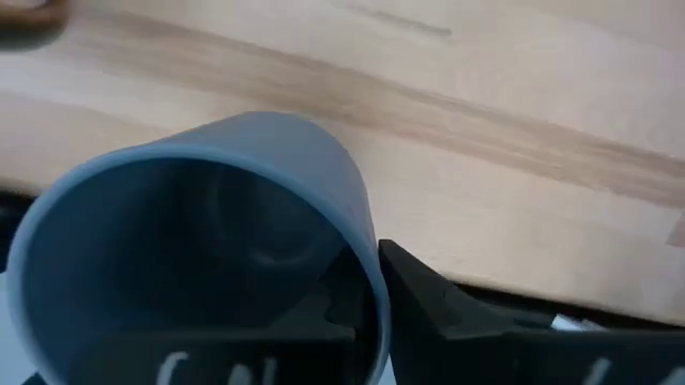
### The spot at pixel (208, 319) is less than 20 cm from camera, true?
Yes

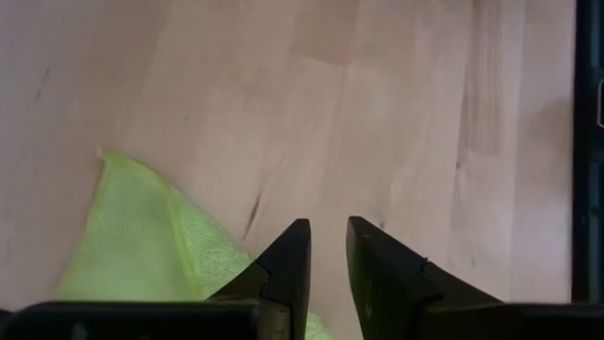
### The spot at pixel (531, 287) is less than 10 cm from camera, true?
No

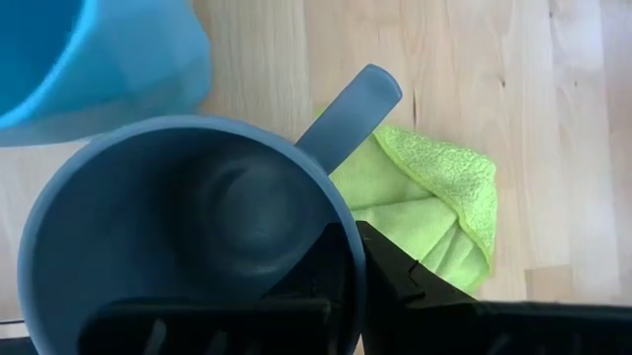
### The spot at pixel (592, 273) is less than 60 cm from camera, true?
Yes

